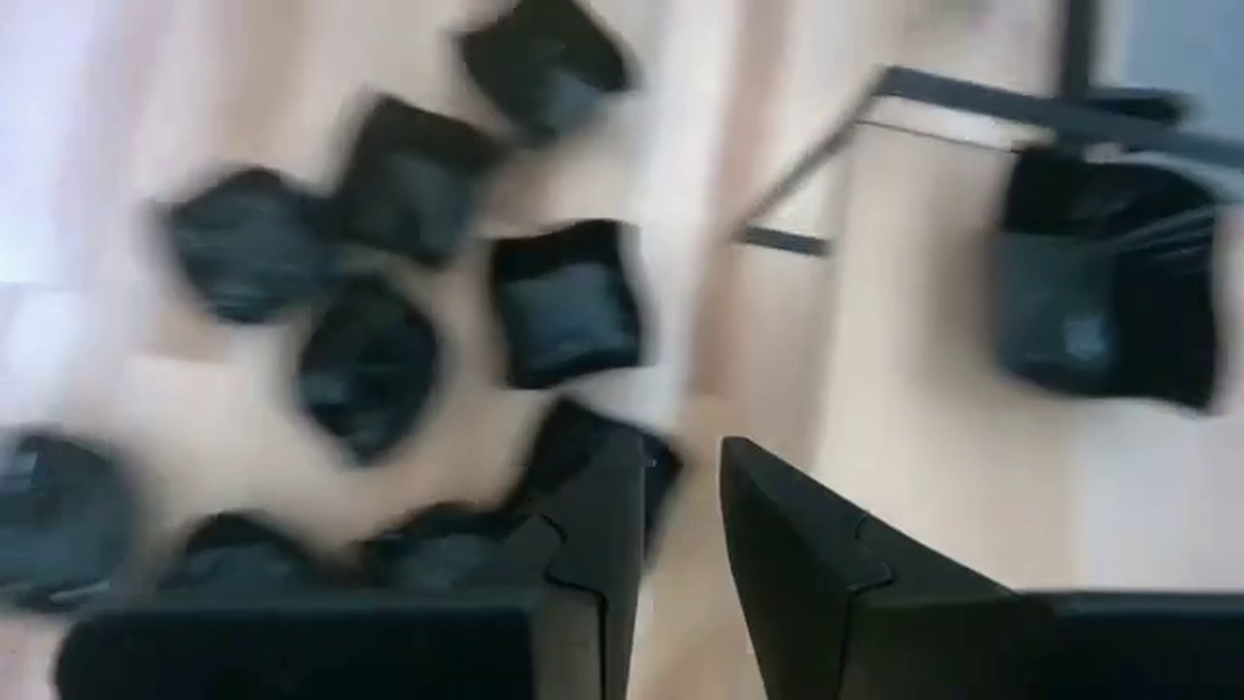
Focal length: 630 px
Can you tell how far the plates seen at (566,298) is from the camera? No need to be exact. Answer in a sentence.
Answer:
The camera sees the plates seen at (566,298) at a depth of 35 cm.
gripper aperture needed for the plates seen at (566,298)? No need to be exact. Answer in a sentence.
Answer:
To fit around the plates seen at (566,298), the fingers should spread 8 cm.
